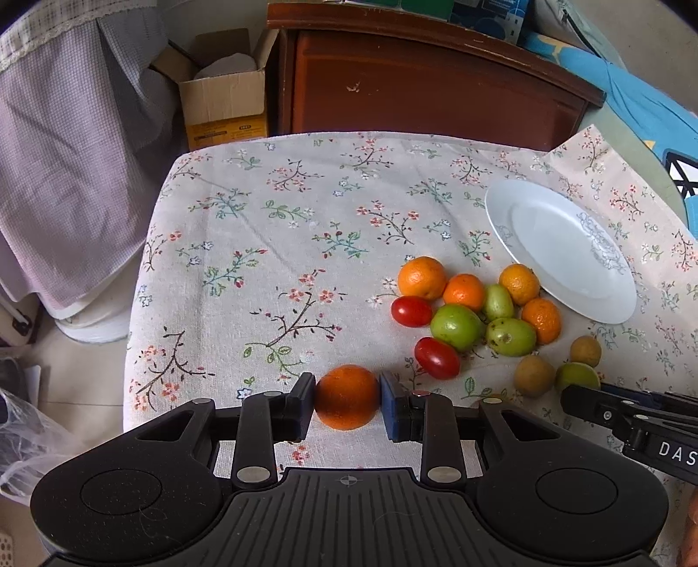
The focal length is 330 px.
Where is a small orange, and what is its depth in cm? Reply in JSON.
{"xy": [422, 278], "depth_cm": 20.6}
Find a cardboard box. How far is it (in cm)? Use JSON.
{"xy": [221, 109], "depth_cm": 38.3}
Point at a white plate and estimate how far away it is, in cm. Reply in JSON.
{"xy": [546, 233], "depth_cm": 29.9}
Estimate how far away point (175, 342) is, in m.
0.178
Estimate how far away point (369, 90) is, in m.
0.309
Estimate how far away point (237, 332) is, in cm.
19.2
